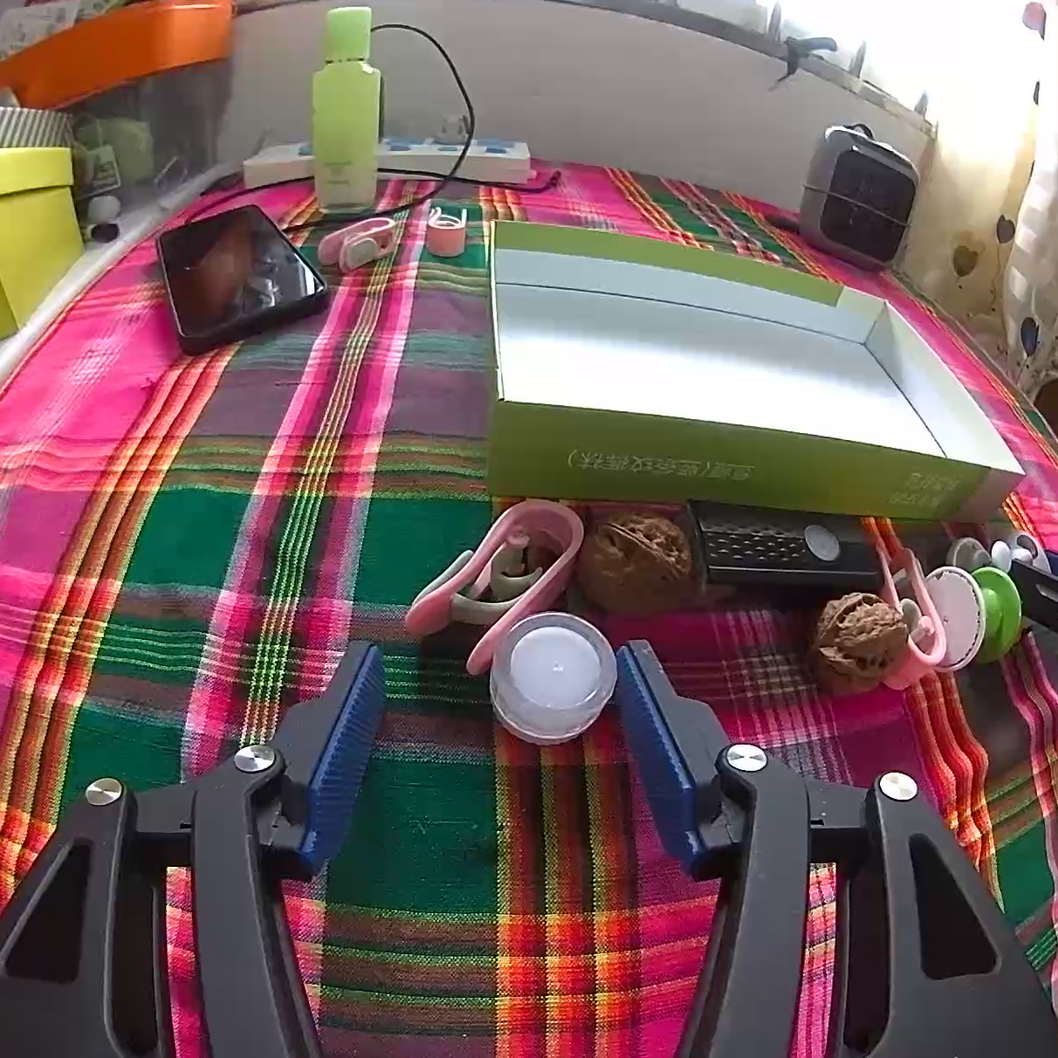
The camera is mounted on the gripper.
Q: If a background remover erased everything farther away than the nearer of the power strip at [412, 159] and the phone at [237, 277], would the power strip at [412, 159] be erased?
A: yes
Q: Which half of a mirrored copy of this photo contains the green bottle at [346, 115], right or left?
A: right
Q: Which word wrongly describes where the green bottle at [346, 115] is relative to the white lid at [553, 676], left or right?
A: right
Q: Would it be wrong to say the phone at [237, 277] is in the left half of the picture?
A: no
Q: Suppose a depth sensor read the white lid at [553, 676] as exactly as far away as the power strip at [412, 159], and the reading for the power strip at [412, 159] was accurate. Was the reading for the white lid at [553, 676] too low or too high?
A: too high
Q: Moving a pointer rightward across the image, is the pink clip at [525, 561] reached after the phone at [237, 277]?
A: yes
